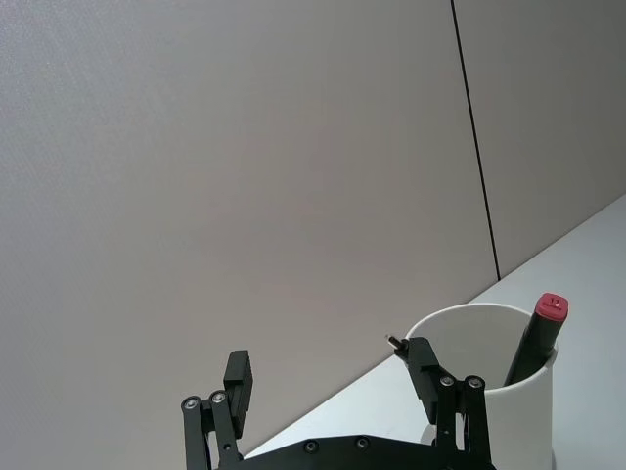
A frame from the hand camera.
Let me know the depth of point 96,91.
Its depth is about 10.3 inches.
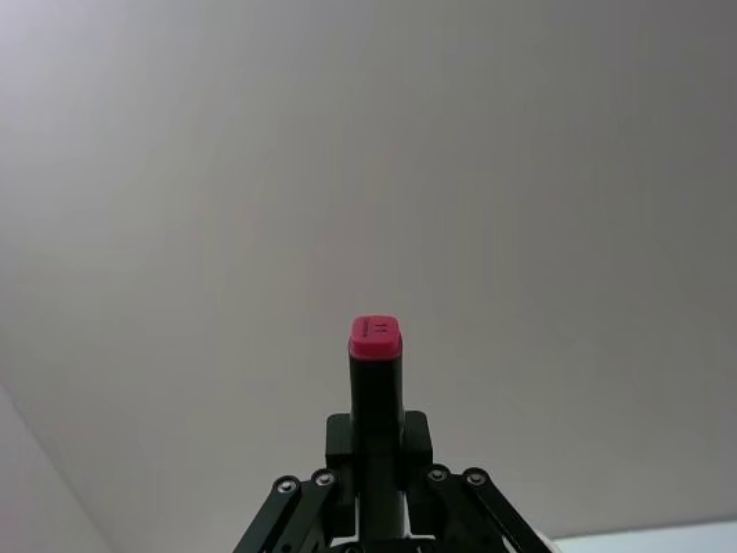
Let me know the depth of point 696,264.
Its depth is about 12.6 inches.
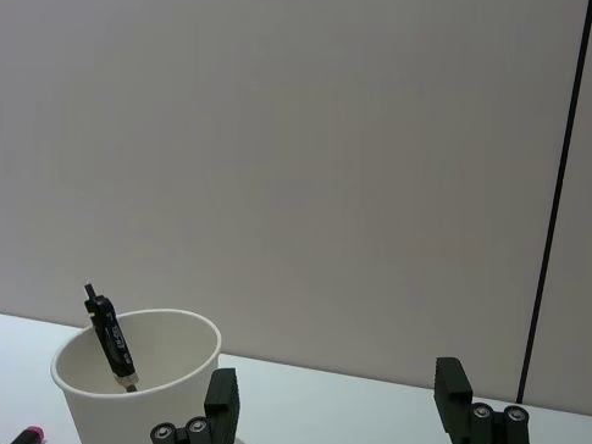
Let me know the depth of point 175,390.
Its depth is about 9.3 inches.
